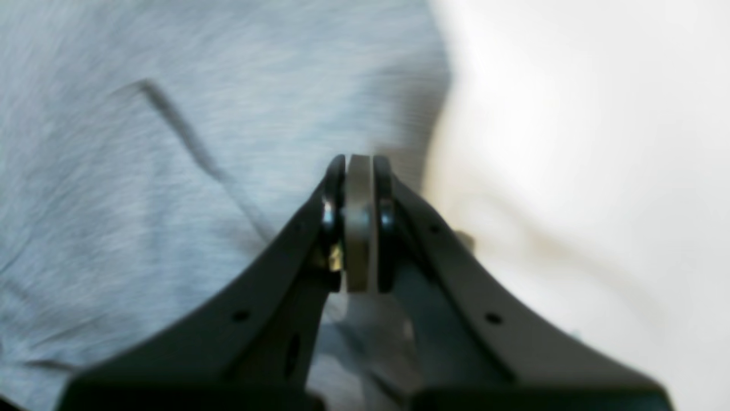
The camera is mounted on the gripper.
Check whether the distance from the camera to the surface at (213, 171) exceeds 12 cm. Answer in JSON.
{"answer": true}
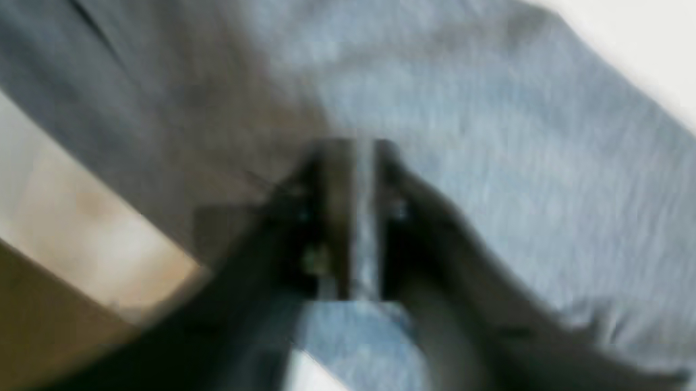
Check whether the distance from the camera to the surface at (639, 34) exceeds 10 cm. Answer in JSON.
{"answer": true}
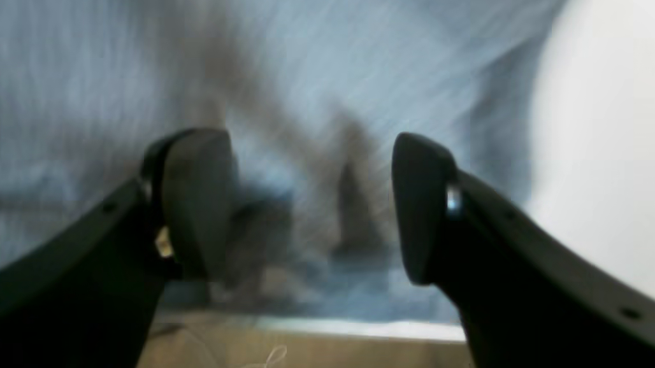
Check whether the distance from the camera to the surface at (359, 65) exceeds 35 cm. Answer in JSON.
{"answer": false}
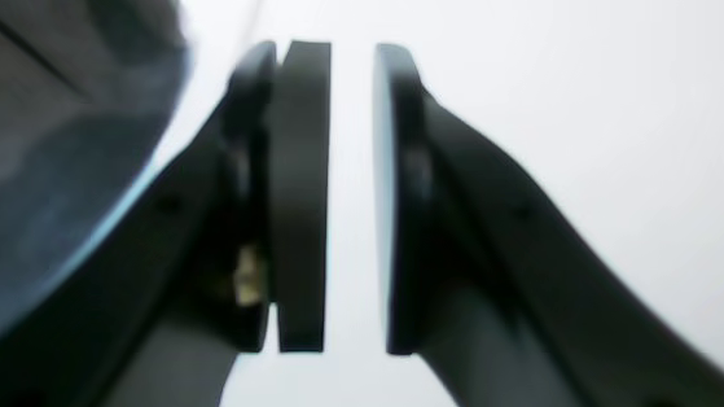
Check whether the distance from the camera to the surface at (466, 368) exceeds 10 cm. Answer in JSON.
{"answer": false}
